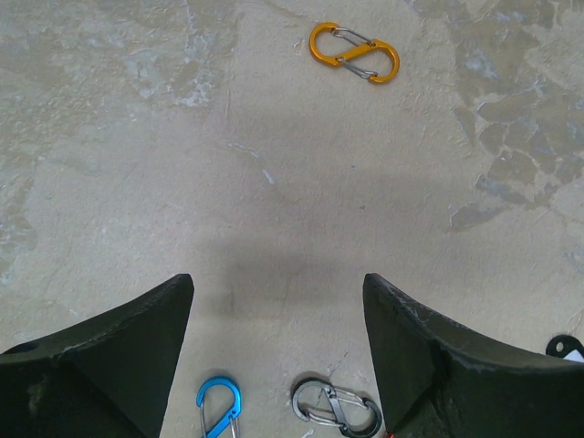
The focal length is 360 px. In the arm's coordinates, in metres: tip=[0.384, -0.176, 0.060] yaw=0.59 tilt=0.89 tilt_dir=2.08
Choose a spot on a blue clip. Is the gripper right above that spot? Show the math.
Blue clip: at (230, 419)
Going straight down, the gripper lands at: (272, 273)
Error right in the image ≈ -0.022 m
Error up in the image ≈ -0.074 m
Image right, in the arm's axes = (cos(yaw), sin(yaw)) = (cos(0.59), sin(0.59)) = (0.831, 0.556)
Image up, in the arm's axes = (-sin(yaw), cos(yaw)) = (-0.556, 0.831)
Move = error right × image right + error up × image up = -0.022 × (0.831, 0.556) + (-0.074) × (-0.556, 0.831) = (0.023, -0.074) m
Target = tip + move = (0.384, -0.176) + (0.023, -0.074) = (0.407, -0.250) m
Distance to move = √(0.023² + (-0.074)²) = 0.077 m
Lined up (within 0.02 m)? 0.077 ≥ 0.02, so no
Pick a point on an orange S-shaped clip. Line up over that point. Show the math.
Orange S-shaped clip: at (343, 58)
Going straight down, the gripper lands at: (272, 273)
Error right in the image ≈ 0.036 m
Error up in the image ≈ 0.115 m
Image right, in the arm's axes = (cos(yaw), sin(yaw)) = (cos(0.59), sin(0.59)) = (0.831, 0.556)
Image up, in the arm's axes = (-sin(yaw), cos(yaw)) = (-0.556, 0.831)
Move = error right × image right + error up × image up = 0.036 × (0.831, 0.556) + 0.115 × (-0.556, 0.831) = (-0.034, 0.116) m
Target = tip + move = (0.384, -0.176) + (-0.034, 0.116) = (0.350, -0.060) m
Distance to move = √((-0.034)² + 0.116²) = 0.121 m
Already lined up (within 0.02 m)? 0.121 ≥ 0.02, so no
